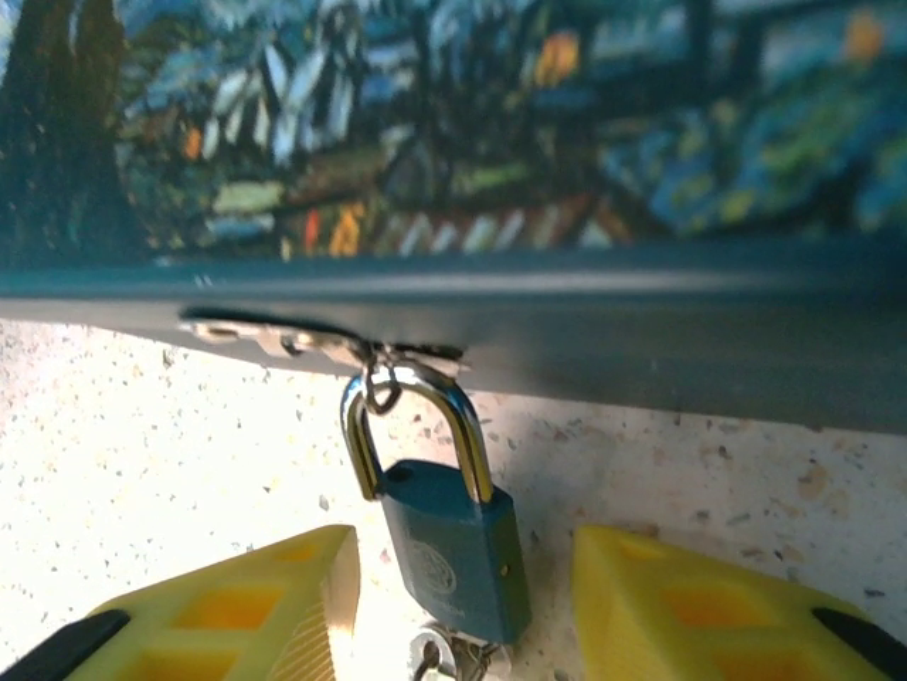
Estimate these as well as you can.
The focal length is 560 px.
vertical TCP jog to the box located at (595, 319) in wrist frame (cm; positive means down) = -5.8
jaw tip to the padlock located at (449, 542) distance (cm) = 1.2
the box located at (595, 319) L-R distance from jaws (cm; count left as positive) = -0.8
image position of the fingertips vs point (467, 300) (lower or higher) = lower
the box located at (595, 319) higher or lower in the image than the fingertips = higher
